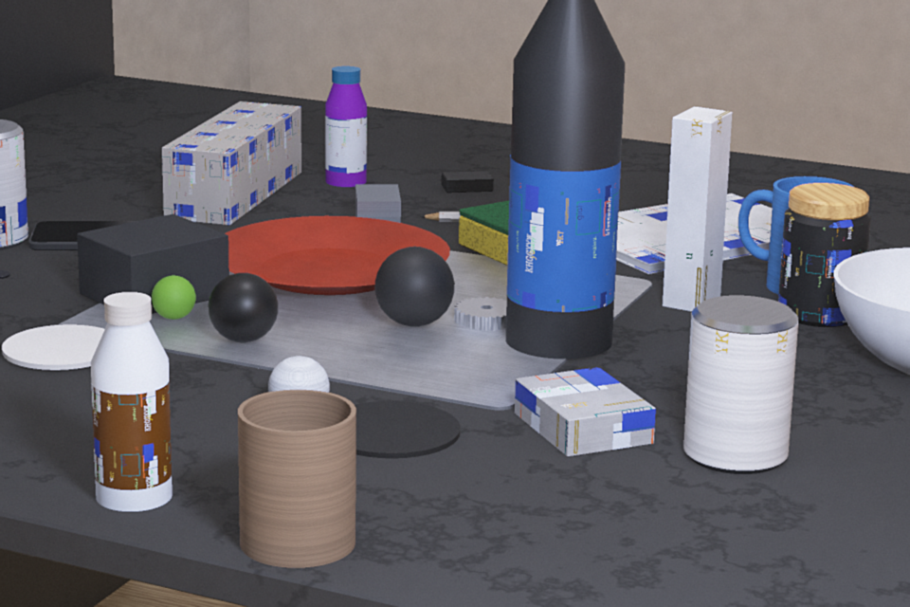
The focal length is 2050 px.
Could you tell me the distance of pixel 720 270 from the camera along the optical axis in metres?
1.79

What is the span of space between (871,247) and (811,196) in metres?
0.27

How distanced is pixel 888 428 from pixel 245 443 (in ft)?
1.70

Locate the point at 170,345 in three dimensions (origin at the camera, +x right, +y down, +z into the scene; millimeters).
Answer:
(-230, 34, 1653)

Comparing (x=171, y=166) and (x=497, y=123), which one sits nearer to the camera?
(x=171, y=166)

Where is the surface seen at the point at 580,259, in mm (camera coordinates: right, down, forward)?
(99, -35, 1616)

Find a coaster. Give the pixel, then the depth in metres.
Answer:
[53, 347], 1.632 metres

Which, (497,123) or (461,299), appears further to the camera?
(497,123)

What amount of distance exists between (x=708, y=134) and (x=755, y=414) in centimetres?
37.1

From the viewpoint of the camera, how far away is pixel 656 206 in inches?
80.64

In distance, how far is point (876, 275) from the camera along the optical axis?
5.592ft

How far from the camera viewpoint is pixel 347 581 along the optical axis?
1262 millimetres

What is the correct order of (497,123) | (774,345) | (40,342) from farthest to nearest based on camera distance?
1. (497,123)
2. (40,342)
3. (774,345)

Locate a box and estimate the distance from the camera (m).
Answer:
(584,412), 1.461 m

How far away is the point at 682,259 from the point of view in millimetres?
1757

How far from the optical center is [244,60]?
207.48 inches

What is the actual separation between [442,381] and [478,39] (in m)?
3.33

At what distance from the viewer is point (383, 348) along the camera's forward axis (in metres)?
1.66

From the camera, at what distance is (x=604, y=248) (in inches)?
63.97
